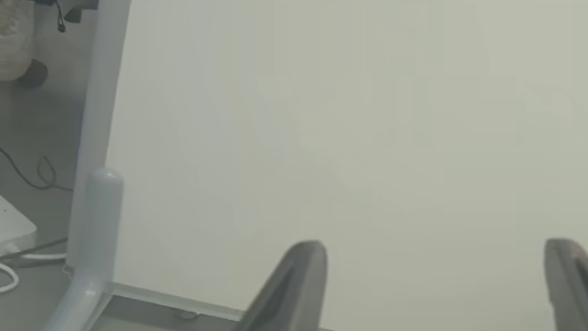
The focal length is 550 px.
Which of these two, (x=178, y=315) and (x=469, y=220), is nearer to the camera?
(x=469, y=220)

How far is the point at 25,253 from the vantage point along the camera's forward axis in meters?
0.94

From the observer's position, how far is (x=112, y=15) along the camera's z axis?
0.65m

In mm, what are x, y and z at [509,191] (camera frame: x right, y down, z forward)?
(282, 32, 688)

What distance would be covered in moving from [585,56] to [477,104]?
14.1 centimetres

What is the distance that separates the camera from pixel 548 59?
61.1 centimetres

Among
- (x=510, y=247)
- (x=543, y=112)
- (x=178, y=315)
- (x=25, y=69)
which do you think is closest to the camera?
(x=543, y=112)

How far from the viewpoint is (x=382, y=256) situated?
749 millimetres

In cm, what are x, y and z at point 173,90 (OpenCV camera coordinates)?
(-12.9, -8.3, 68.3)

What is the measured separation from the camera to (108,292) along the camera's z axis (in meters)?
0.80

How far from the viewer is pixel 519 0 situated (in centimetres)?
58.9

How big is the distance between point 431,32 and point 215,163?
0.996ft

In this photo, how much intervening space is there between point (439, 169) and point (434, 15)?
190mm

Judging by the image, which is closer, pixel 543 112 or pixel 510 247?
pixel 543 112

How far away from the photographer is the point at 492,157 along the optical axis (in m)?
0.67

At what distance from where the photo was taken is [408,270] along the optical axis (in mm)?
756

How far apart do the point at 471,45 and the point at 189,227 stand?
0.42m

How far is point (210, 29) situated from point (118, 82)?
123 mm

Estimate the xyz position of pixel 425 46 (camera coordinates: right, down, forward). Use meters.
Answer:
(0.149, -0.137, 0.625)

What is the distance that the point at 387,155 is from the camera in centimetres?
68.5

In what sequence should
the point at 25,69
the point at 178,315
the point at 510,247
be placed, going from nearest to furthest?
the point at 510,247 → the point at 178,315 → the point at 25,69

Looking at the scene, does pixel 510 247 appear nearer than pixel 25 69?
Yes

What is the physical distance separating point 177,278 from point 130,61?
0.29 meters
